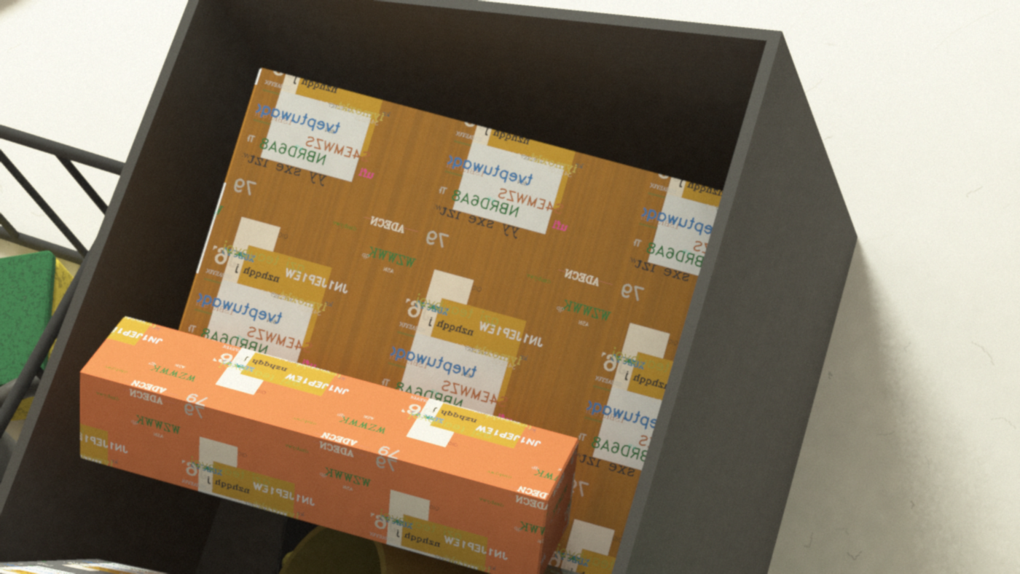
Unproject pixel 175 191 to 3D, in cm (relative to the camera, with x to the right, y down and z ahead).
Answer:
(-14.2, -4.1, 119.7)

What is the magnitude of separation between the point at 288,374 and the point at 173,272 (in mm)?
141

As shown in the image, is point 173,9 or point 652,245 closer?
point 652,245

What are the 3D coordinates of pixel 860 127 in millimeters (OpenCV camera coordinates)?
(158, -72, 1273)

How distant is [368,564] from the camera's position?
1164 mm

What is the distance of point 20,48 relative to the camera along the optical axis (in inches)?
56.45

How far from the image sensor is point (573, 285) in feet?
3.633

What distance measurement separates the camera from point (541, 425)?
1.098m

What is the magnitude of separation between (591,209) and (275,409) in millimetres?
151

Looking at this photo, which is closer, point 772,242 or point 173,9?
point 772,242

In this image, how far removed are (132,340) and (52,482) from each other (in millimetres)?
81

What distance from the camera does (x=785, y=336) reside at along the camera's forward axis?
3.818 ft

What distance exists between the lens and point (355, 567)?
1163 mm

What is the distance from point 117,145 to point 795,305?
387mm

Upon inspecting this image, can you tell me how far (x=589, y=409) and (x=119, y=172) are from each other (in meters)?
0.244

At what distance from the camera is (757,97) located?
109.3cm

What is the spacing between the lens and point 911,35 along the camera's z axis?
1.288 metres

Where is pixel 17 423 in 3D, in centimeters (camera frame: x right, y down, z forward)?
(-23.1, 6.4, 132.7)

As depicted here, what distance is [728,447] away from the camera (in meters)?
1.110

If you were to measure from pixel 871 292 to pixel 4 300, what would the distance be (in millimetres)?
402
